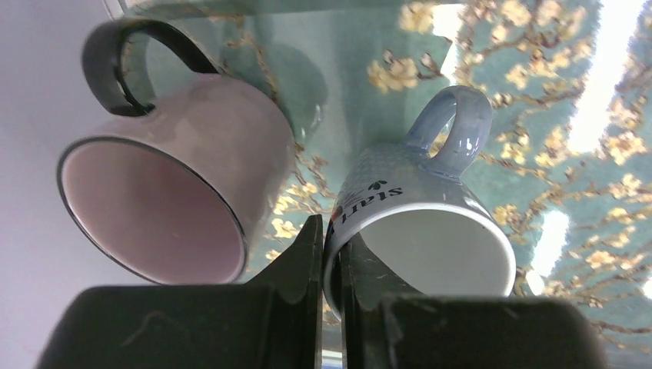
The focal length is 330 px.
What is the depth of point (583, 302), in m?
0.24
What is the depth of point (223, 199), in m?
0.13
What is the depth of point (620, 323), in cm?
24.7
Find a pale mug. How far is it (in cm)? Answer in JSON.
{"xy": [171, 177], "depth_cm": 19.6}
